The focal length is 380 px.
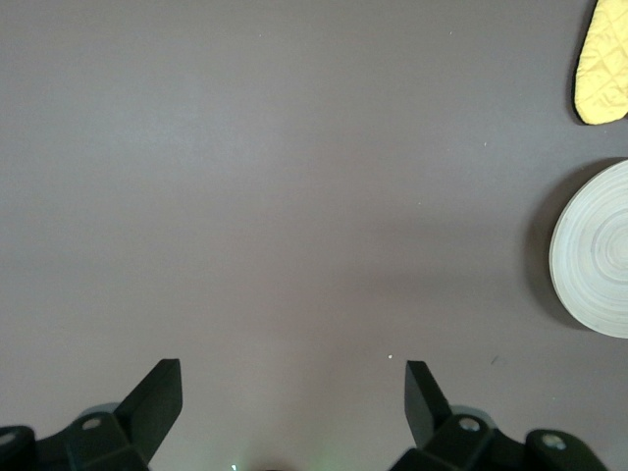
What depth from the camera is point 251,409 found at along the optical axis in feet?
2.27

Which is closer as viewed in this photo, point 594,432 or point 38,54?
point 38,54

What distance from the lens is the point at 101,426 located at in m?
0.10

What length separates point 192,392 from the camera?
685mm

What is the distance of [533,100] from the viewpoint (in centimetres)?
60.3

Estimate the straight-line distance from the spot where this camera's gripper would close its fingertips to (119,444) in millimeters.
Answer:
81

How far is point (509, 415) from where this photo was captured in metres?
0.70

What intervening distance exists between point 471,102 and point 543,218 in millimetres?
230

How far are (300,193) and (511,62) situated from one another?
39.1cm

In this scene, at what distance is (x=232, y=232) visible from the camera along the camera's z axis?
2.080 ft

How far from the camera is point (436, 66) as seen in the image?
0.59 m

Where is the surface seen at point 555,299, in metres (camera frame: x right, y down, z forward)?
(0.419, 0.105, 0.662)

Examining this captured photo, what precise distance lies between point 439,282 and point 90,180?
606 millimetres

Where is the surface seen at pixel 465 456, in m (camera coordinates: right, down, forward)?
(0.036, 0.052, 0.091)

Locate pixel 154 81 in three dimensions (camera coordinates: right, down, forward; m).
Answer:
(-0.255, -0.248, 0.593)

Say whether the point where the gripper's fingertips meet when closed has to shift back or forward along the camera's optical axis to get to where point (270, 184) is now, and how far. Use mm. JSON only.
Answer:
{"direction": "forward", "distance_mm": 457}

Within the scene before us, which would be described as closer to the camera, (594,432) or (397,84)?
(397,84)

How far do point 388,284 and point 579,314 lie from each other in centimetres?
32.8

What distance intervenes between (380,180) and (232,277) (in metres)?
0.30

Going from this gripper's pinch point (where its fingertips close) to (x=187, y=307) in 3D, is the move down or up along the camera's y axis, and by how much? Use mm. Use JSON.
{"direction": "down", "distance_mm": 55}

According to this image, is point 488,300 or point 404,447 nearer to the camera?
point 488,300

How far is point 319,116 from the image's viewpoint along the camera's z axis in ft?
1.98

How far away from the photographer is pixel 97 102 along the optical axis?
597 millimetres

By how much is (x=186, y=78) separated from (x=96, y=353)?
0.50m

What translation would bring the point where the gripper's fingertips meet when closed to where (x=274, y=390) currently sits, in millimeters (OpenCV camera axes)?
(-67, 209, 521)
